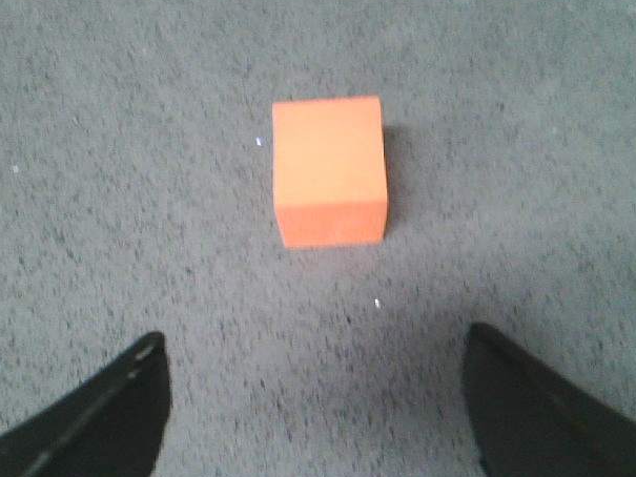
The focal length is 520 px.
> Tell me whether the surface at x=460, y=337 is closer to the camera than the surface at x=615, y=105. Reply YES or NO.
YES.
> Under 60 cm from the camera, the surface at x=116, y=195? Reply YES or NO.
YES.
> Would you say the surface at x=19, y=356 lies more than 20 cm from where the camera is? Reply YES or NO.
YES.
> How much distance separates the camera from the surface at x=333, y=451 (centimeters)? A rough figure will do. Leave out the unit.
28
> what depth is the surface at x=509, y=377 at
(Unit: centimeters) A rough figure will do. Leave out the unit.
9
